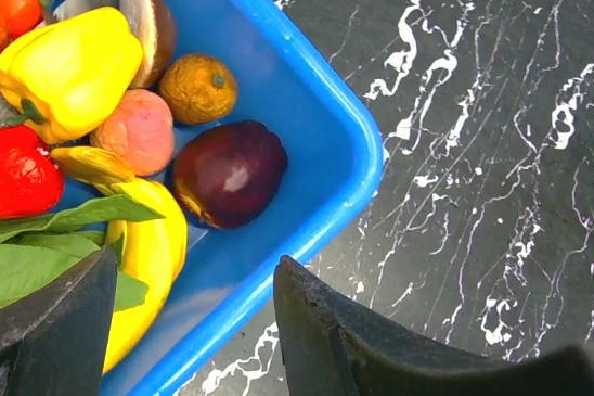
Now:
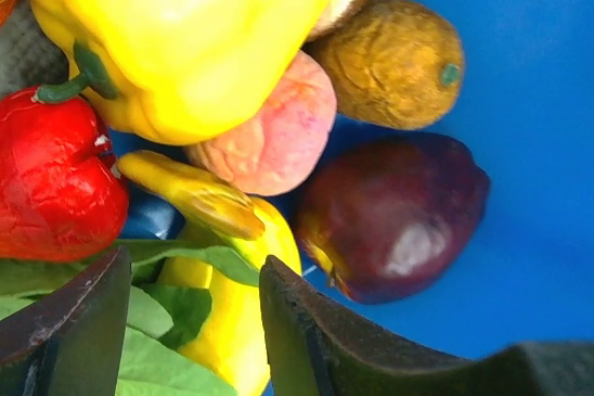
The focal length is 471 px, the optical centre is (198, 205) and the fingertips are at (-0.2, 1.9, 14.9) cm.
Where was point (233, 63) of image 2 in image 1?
[89, 87]
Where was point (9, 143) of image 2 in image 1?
out of view
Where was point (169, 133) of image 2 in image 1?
[70, 129]
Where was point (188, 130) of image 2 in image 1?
[76, 124]
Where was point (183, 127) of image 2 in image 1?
[73, 122]
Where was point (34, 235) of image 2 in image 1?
[12, 196]
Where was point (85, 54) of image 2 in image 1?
[25, 103]
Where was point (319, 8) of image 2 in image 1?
[134, 61]
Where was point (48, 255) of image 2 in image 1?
[22, 209]
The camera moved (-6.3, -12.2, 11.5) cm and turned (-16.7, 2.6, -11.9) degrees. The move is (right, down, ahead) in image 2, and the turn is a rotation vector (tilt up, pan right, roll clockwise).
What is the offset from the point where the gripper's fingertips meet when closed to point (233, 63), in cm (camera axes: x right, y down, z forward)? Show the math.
In image 1: (89, 87)
Lens distortion: small
Without the rotation = (89, 87) rotated by (16.7, -2.6, 11.9) degrees = (96, -104)
Shift in y = -104 - 63 = -167 px
Pixels from centre = -104 - 205 = -309 px
Depth = (focal length × move down - pixels from centre × move ahead) / shift = (471 × (-12.2) - (-309) × 11.5) / (-167) = (-5746.2 - (-3553.5)) / (-167) = -2192.7 / (-167) = 13.1 cm
Right of the camera = (x - centre x) × depth / focal length = (233 - 198) × 13.1 / 471 = 1.0 cm
Down from the camera = (y - centre y) × depth / focal length = (63 - 205) × 13.1 / 471 = -3.9 cm
Offset = (right, down, depth) - fingertips = (1.0, -3.9, 13.1) - (-0.2, 1.9, 14.9) = (1.2, -5.8, -1.8) cm
Would closing now pinch that exact spot? no
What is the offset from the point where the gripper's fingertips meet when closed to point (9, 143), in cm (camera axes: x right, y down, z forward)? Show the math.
In image 1: out of view, so can't triangulate
Depth by eye ≈ 14.0 cm
Right of the camera = (x - centre x) × depth / focal length = (9 - 198) × 14.0 / 471 = -5.6 cm
Down from the camera = (y - centre y) × depth / focal length = (143 - 205) × 14.0 / 471 = -1.8 cm
Offset = (right, down, depth) - fingertips = (-5.6, -1.8, 14.0) - (-0.2, 1.9, 14.9) = (-5.4, -3.7, -0.9) cm
Would closing now pinch that exact spot? no
